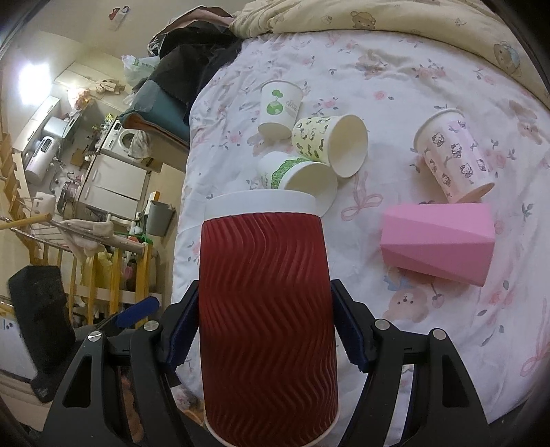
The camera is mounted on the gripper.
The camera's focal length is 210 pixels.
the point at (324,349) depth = 79 mm
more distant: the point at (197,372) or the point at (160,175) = The point at (160,175)
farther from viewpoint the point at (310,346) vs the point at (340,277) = The point at (340,277)
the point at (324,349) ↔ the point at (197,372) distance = 268 mm
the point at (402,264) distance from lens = 145 mm
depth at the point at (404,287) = 154 mm
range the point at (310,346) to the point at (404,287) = 130 mm
